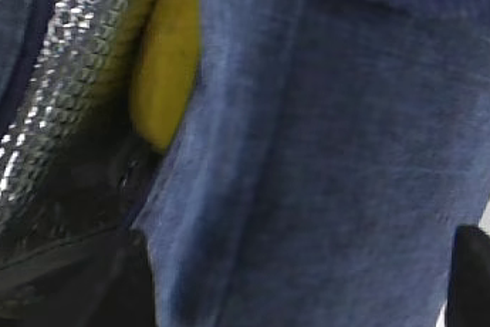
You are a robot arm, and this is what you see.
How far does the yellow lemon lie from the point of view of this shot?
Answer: 9.1 inches
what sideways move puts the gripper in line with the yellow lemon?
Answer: 1.6 inches to the left
